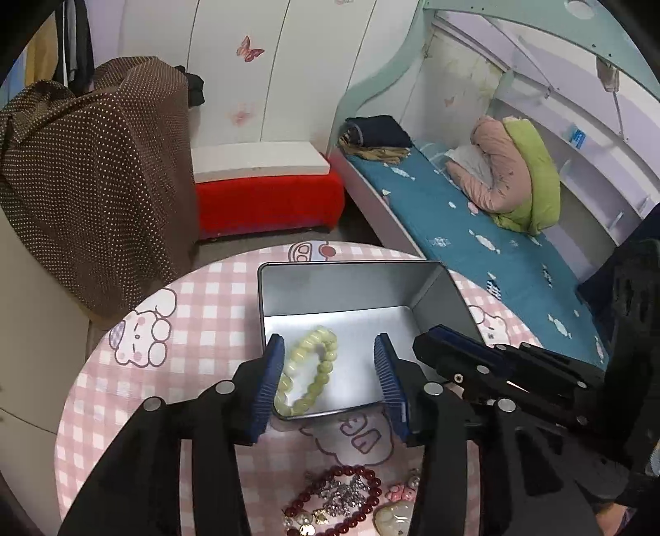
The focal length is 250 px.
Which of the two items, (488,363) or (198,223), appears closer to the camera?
(488,363)

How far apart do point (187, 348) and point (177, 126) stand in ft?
2.452

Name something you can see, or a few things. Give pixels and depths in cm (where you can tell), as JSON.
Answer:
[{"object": "open silver tin", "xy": [351, 266], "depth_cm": 17.5}, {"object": "pale green bead bracelet", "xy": [307, 371]}, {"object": "bed", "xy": [474, 243], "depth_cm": 90.9}, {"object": "brown dotted cover", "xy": [95, 173]}, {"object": "pink charm", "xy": [398, 495]}, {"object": "red stool", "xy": [268, 202], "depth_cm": 108.3}]

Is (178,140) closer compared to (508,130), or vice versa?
(178,140)

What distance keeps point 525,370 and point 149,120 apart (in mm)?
742

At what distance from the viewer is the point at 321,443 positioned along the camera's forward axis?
0.152m

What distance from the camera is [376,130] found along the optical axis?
1099 millimetres

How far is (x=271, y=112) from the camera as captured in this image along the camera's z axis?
42.16 inches

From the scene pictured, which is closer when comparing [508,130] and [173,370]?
[173,370]

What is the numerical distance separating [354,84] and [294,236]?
897mm

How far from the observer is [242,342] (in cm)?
18.9

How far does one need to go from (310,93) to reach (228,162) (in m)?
0.553

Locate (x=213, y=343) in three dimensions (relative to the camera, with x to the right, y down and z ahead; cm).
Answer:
(-9.3, 5.3, 18.3)

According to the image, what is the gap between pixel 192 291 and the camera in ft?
0.675

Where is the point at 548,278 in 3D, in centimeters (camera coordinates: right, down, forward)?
(108.2, 1.5, 92.4)

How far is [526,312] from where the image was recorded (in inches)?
28.47

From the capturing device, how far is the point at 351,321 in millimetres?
222

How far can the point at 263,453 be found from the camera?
139 millimetres
